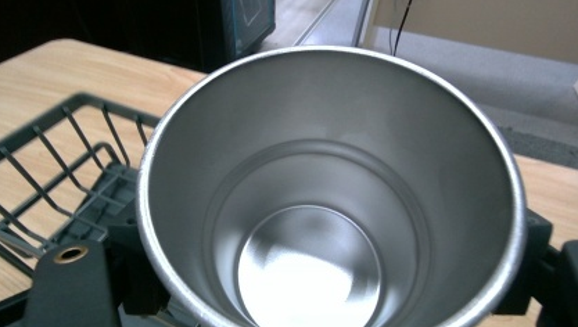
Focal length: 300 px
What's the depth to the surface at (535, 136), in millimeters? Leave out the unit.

1380

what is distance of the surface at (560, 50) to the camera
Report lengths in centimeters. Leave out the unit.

128.5

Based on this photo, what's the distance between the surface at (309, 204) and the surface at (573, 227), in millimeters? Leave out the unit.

269

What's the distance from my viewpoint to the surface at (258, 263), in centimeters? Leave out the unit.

11.8

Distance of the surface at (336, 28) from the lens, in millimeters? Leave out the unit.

2090

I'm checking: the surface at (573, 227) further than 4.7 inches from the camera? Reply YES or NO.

YES

